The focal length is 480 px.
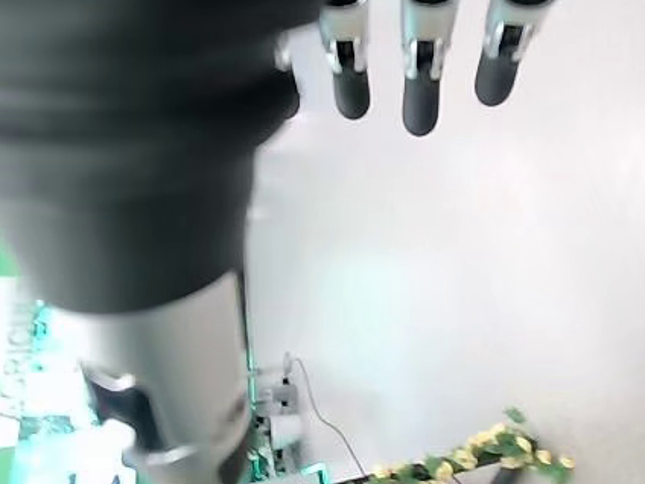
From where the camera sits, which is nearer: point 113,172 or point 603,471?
point 113,172

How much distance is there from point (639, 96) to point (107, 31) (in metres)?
0.871

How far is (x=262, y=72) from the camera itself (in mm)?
69

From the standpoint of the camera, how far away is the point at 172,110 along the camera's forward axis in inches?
2.49

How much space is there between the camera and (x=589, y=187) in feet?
2.681

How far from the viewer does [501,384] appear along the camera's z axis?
1.047 m

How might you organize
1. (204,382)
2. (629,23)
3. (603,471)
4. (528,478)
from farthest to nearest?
(528,478), (603,471), (629,23), (204,382)

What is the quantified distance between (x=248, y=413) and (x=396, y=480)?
2.564 feet

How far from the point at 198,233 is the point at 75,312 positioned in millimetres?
23

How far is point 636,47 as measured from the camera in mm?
724

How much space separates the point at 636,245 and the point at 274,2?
0.841 meters

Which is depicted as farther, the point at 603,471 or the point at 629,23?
the point at 603,471

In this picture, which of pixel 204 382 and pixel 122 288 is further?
pixel 204 382

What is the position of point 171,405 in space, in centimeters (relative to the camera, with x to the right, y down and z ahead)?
(-3.1, 3.4, 10.4)

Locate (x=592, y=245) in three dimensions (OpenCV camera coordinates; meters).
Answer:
(0.473, 0.007, 0.812)

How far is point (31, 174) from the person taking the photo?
0.211 ft

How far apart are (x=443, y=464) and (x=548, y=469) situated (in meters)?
0.210

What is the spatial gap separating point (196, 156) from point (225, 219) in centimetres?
1.5

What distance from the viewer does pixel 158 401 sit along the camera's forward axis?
100 mm

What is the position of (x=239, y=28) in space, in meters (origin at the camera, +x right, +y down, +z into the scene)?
(-0.011, -0.027, 0.062)

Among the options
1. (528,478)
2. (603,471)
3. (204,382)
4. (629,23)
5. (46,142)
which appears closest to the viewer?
(46,142)

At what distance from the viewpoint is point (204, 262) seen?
8.4 centimetres

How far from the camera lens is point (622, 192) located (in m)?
0.754
